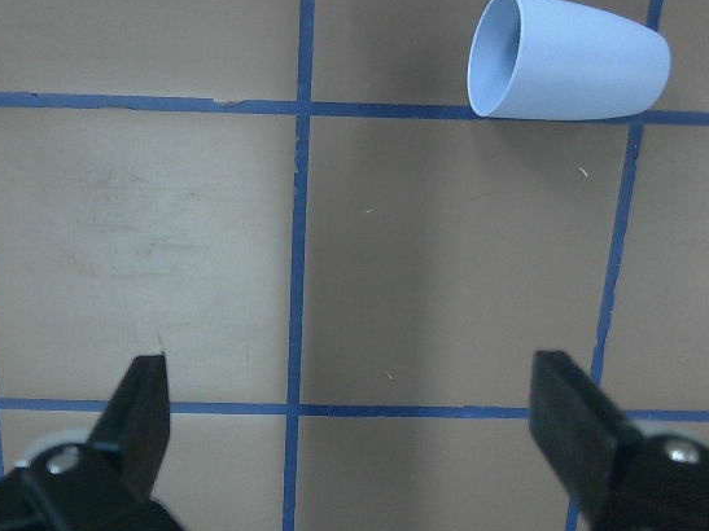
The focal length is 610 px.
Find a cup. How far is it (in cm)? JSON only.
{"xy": [557, 60], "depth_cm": 34.6}
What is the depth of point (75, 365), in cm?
47.2
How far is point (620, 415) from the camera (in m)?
0.11
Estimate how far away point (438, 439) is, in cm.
49.2
